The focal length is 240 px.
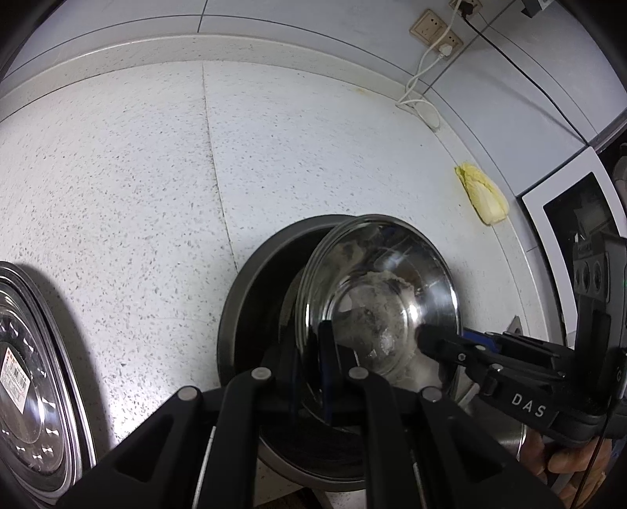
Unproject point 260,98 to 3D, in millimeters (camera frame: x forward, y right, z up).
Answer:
(266, -69, 226)

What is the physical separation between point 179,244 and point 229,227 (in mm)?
43

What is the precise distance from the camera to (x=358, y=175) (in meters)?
0.274

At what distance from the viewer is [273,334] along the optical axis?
0.122 metres

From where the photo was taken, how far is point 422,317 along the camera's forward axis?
0.163m

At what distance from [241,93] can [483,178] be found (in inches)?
18.47

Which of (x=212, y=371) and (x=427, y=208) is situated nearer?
(x=212, y=371)

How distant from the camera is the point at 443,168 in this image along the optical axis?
415 millimetres

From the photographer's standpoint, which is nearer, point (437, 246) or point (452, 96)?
point (437, 246)

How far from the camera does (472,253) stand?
33.2 cm

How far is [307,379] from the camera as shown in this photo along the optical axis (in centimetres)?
10.0

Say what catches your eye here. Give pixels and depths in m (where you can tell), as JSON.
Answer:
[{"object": "shiny steel bowl", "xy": [376, 297], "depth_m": 0.160}, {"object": "yellow cabbage", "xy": [484, 193], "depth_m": 0.374}, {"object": "oven", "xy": [568, 211]}, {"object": "steel plate", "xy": [31, 384]}, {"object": "larger dark grey bowl", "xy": [243, 282], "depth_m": 0.118}, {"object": "white cable", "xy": [409, 87]}]

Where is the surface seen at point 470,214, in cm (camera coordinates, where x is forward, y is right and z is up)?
(38.8, 30.9, 9.6)

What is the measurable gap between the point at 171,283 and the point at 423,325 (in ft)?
0.609

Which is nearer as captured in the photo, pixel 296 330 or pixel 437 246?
pixel 296 330

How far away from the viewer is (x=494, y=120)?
1.165 ft

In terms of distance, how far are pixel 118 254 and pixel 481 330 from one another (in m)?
0.423

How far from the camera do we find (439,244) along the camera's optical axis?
0.964ft
